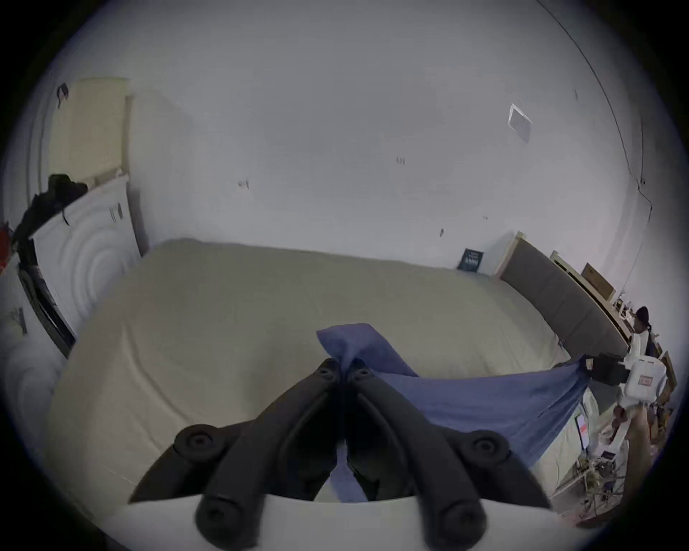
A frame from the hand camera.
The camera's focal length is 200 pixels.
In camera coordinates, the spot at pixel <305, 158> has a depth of 717mm.
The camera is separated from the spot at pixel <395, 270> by 913mm.
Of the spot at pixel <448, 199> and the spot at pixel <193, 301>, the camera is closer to the spot at pixel <193, 301>.
